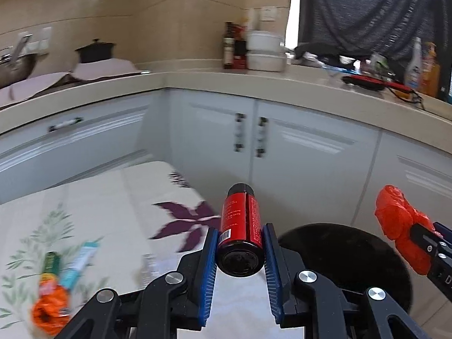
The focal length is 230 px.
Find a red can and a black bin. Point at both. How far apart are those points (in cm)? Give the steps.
Red can: at (240, 225), depth ~ 10.9 cm
Black bin: at (349, 263), depth ~ 41.7 cm
Difference in the image plane ~ 27.6 cm
Depth difference = 41.7 - 10.9 = 30.8 cm
Total distance = sqrt(difference in the image plane**2 + depth difference**2) = sqrt(27.6**2 + 30.8**2) = 41.4 cm
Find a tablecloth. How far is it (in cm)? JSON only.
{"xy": [94, 210], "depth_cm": 31.7}
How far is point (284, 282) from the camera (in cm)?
7.5
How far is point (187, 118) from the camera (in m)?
0.80
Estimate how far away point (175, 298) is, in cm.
7.0
